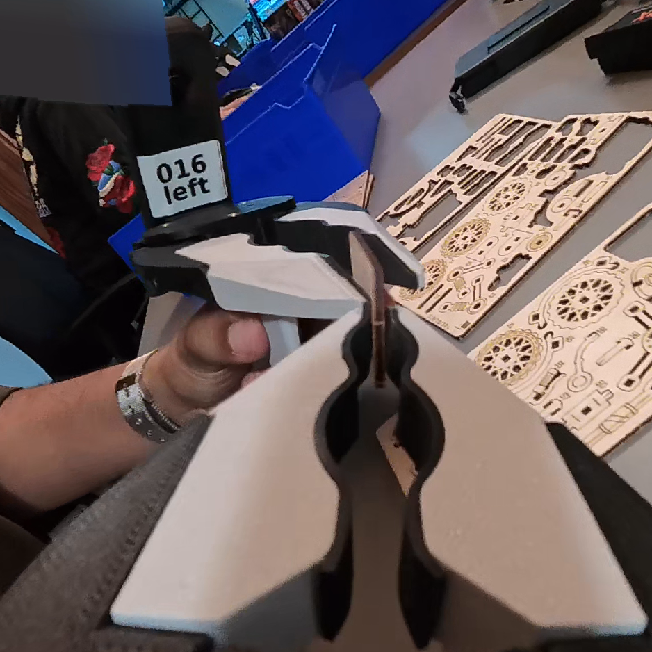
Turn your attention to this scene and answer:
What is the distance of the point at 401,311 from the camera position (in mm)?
125

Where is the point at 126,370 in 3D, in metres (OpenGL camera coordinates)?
(-0.123, -0.030, -0.367)

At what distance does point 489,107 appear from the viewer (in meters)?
0.47

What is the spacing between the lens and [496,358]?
244 mm

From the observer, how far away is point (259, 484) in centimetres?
8.2

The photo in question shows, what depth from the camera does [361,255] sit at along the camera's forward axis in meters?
0.17

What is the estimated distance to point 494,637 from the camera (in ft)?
0.21

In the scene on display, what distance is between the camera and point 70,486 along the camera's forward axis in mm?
389

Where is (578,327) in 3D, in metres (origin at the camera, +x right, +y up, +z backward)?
(0.106, -0.001, -0.223)

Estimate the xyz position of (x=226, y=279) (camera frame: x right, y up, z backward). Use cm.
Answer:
(-3.2, 1.4, -19.3)

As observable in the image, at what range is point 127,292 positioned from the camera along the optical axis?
1.21m

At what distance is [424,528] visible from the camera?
0.237 ft
